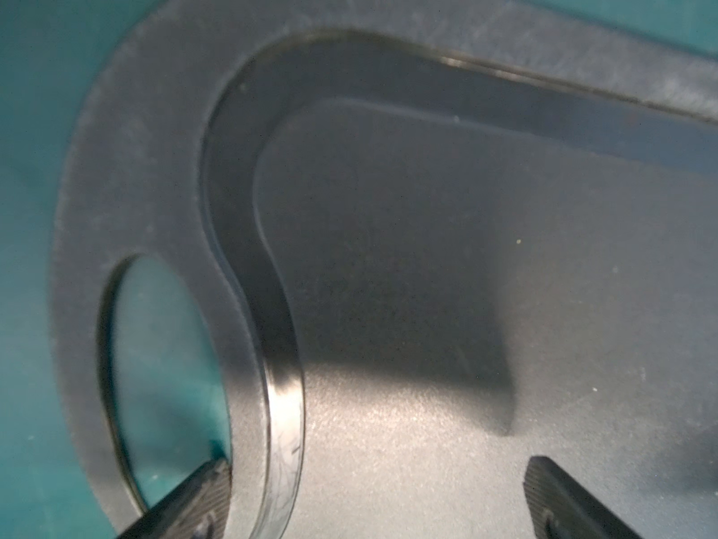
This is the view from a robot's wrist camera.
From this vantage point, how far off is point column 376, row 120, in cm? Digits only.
6.8
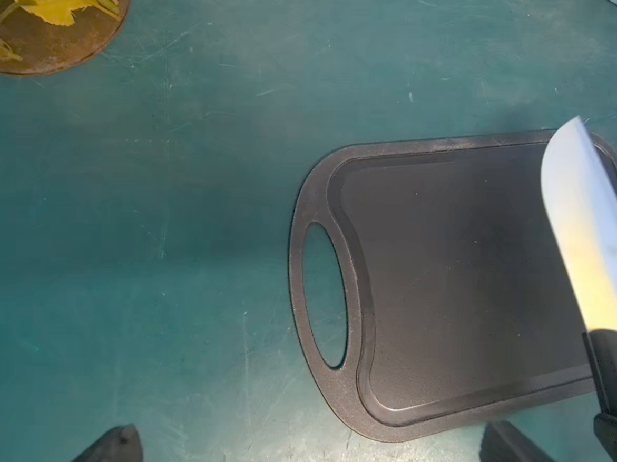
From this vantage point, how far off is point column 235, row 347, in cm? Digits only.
23.8
